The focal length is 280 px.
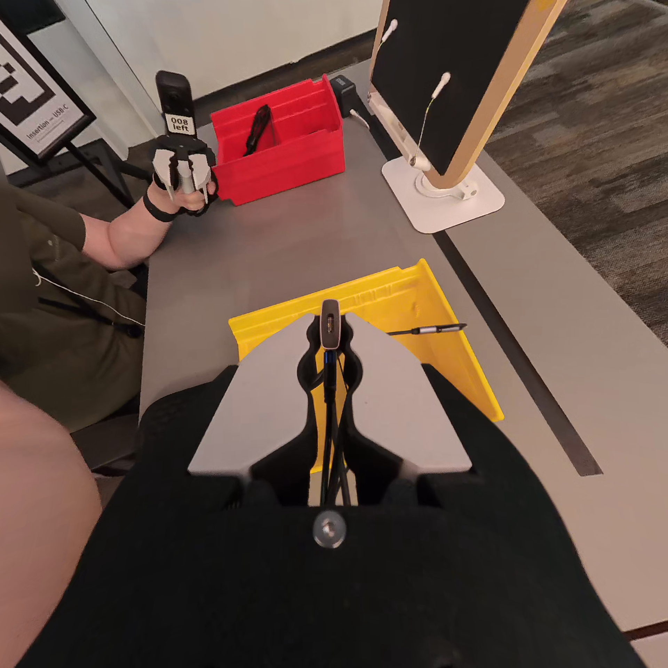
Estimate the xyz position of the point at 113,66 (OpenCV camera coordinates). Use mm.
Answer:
(-1541, -1870, 1960)

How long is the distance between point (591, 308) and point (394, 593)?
507mm

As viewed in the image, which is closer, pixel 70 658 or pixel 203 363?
pixel 70 658

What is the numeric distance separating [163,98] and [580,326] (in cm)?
69.1

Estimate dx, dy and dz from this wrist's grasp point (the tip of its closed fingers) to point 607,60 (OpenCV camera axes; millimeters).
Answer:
(1666, -1654, 1557)

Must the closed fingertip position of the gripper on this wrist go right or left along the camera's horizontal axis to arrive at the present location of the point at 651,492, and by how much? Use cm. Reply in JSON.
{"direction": "right", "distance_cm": 34.4}

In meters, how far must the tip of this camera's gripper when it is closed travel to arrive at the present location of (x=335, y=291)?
0.240

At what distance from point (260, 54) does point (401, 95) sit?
2845 mm

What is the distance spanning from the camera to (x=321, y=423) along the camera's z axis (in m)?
0.404

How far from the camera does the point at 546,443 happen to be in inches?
13.41

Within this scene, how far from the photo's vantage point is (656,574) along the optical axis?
0.277 metres

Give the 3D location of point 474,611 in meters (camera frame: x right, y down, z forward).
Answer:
(0.021, 0.041, 0.041)

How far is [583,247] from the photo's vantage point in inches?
47.65

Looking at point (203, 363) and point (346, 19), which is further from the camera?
point (346, 19)

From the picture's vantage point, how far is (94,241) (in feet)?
1.930

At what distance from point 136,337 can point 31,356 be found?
0.640ft

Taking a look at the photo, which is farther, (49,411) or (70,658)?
(49,411)

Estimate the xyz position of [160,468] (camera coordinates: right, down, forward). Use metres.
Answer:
(-0.040, 0.031, 0.064)

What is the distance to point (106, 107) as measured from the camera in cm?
219.4

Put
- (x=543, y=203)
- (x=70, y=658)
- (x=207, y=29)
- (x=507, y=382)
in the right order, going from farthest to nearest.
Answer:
1. (x=207, y=29)
2. (x=543, y=203)
3. (x=507, y=382)
4. (x=70, y=658)

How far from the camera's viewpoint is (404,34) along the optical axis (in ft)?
1.291

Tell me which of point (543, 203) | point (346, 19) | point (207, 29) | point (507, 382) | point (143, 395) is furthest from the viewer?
point (346, 19)

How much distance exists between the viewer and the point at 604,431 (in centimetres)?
33.4

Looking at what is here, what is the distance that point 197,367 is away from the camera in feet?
1.598

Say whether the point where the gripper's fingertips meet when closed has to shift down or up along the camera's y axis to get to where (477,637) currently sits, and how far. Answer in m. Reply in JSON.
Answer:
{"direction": "down", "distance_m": 0.049}

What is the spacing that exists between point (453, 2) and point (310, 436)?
484 millimetres

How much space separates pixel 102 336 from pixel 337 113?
643 millimetres
